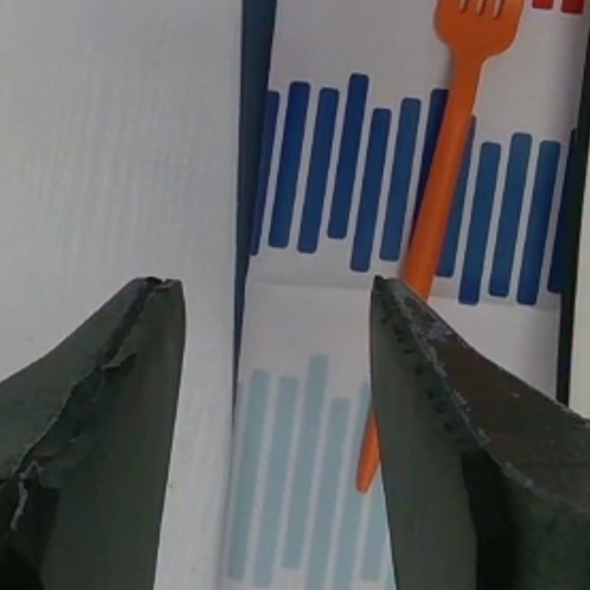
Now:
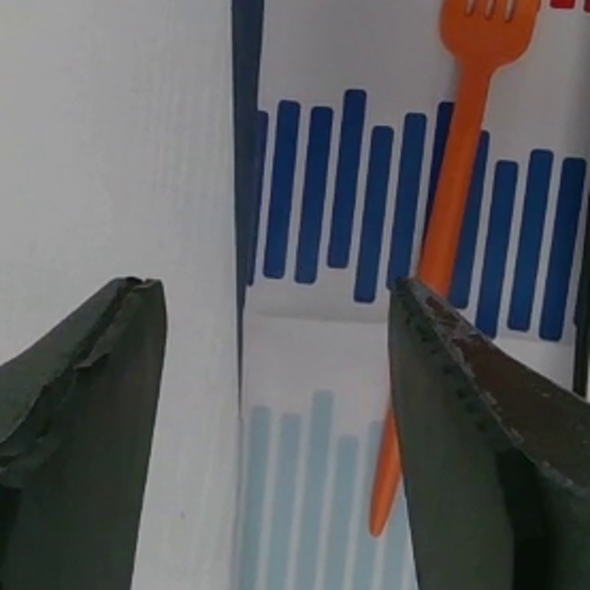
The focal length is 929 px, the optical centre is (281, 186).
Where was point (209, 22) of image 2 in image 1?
[220, 10]
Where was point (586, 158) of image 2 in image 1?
[563, 142]
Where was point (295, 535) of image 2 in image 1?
[285, 495]
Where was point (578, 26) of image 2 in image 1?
[557, 24]
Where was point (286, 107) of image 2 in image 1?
[297, 88]
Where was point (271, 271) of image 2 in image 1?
[275, 241]
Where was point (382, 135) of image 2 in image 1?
[381, 116]
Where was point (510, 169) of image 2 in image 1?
[493, 150]
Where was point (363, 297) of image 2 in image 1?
[358, 266]
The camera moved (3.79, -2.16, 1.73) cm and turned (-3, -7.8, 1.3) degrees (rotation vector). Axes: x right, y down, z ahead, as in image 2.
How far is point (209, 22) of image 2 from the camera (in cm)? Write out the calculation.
Match in image 1: (220, 10)
Lens distortion: small
Corrected for the turn = (220, 10) rotated by (3, 7.8, -1.3) degrees = (342, -41)
Shift in x = 342 - 209 = 133 px
Pixels from centre = 342 - 281 = 61 px
Depth = (focal length * move right - pixels from centre * move ahead) / shift = (929 * 3.79 - 61 * 1.73) / 133 = (3520.91 - 105.53) / 133 = 3415.38 / 133 = 25.7 cm
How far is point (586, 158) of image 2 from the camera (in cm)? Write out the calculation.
Match in image 1: (563, 142)
Lens distortion: small
Corrected for the turn = (563, 142) rotated by (3, 7.8, -1.3) degrees = (708, 81)
Shift in x = 708 - 586 = 122 px
Pixels from centre = 708 - 281 = 427 px
Depth = (focal length * move right - pixels from centre * move ahead) / shift = (929 * 3.79 - 427 * 1.73) / 122 = (3520.91 - 738.71) / 122 = 2782.2 / 122 = 22.8 cm
